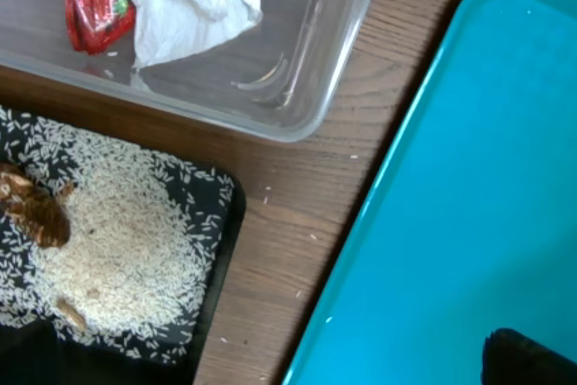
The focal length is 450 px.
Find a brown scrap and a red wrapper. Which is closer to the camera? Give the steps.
Brown scrap: at (32, 208), depth: about 30.5 cm
Red wrapper: at (101, 11), depth: about 27.6 cm
Compare the depths: 27.6 < 30.5
Closer to the camera: red wrapper
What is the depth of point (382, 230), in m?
0.34
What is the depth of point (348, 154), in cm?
32.7
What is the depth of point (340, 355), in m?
0.36
